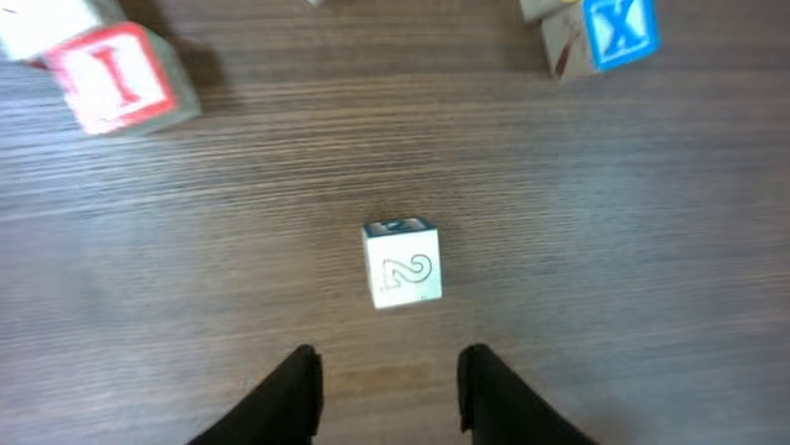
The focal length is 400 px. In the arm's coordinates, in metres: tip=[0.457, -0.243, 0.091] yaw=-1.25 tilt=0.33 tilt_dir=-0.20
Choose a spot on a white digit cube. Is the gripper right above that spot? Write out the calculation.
White digit cube: at (404, 262)
Spot straight below the gripper: (364, 271)
Offset right in the picture ≈ 0.015 m
Offset up in the picture ≈ 0.005 m
Picture right, in the arm's axes = (cos(yaw), sin(yaw)) = (cos(-1.25), sin(-1.25)) = (0.315, -0.949)
Picture up, in the arm's axes = (-sin(yaw), cos(yaw)) = (0.949, 0.315)
Move = offset right × picture right + offset up × picture up = 0.015 × (0.315, -0.949) + 0.005 × (0.949, 0.315) = (0.009, -0.013) m
Goal = tip + move = (0.457, -0.243) + (0.009, -0.013) = (0.466, -0.256) m
Distance to move = √(0.009² + (-0.013)²) = 0.016 m
Lined up (within 0.02 m)? 0.016 < 0.02, so yes
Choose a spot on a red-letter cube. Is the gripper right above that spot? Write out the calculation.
Red-letter cube: at (117, 76)
Spot straight below the gripper: (364, 271)
Offset right in the picture ≈ -0.085 m
Offset up in the picture ≈ 0.075 m
Picture right, in the arm's axes = (cos(yaw), sin(yaw)) = (cos(-1.25), sin(-1.25)) = (0.315, -0.949)
Picture up, in the arm's axes = (-sin(yaw), cos(yaw)) = (0.949, 0.315)
Move = offset right × picture right + offset up × picture up = -0.085 × (0.315, -0.949) + 0.075 × (0.949, 0.315) = (0.044, 0.104) m
Goal = tip + move = (0.457, -0.243) + (0.044, 0.104) = (0.501, -0.139) m
Distance to move = √(0.044² + 0.104²) = 0.113 m
Lined up (within 0.02 m)? 0.113 ≥ 0.02, so no
